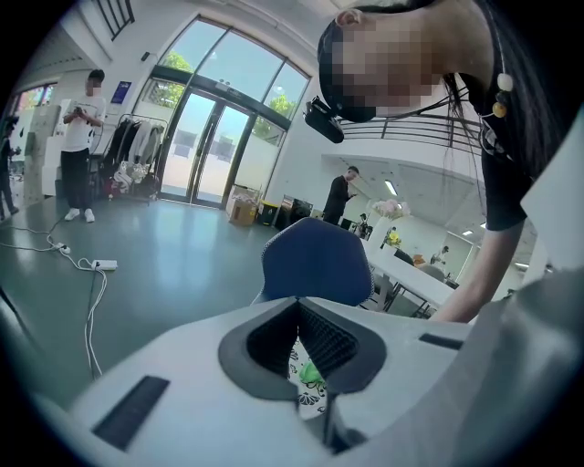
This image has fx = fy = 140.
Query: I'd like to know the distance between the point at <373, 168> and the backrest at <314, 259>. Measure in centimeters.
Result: approx. 420.6 centimeters
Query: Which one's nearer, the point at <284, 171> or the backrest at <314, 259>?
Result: the backrest at <314, 259>
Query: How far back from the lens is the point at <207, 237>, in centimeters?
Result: approx. 163.7 centimeters
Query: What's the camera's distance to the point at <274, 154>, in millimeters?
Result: approx. 3097 millimeters
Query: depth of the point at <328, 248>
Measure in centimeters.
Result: approx. 52.0 centimeters
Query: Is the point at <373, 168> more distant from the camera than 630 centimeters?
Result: nope
